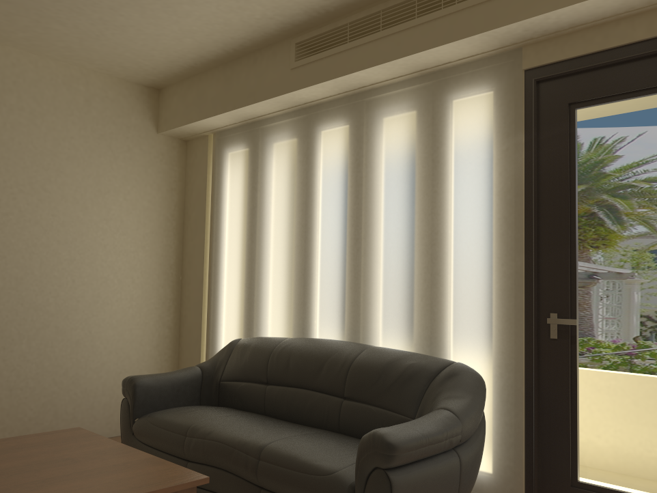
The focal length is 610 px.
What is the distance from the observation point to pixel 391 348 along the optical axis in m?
3.55

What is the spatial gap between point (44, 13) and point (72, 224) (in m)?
1.61

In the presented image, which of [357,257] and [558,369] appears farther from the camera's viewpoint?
[357,257]

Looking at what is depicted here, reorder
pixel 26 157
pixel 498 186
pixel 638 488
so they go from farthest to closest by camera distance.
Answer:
pixel 26 157, pixel 498 186, pixel 638 488

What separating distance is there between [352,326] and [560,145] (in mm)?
1730

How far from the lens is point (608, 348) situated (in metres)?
2.96

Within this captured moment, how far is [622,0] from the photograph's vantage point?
2788mm

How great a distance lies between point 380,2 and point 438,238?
1.47m

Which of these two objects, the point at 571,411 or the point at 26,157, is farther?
the point at 26,157

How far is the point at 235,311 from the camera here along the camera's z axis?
4915 millimetres

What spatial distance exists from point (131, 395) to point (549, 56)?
3233mm

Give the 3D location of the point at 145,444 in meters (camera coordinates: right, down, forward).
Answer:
(-1.15, 1.24, 3.80)

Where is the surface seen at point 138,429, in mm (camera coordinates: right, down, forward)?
(-1201, 1154, 3825)

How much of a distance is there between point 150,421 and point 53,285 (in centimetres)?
160

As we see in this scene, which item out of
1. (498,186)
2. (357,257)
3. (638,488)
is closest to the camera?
(638,488)

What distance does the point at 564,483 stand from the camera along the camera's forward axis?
303cm

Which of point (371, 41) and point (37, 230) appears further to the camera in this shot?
point (37, 230)

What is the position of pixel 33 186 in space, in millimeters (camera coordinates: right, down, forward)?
(-2244, -459, 4624)

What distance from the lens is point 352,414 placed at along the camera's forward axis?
3.39m

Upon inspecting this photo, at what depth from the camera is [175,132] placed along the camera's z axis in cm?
535

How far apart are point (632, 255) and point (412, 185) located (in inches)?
52.6

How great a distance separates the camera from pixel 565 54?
3.14m

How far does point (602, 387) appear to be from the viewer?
2970mm
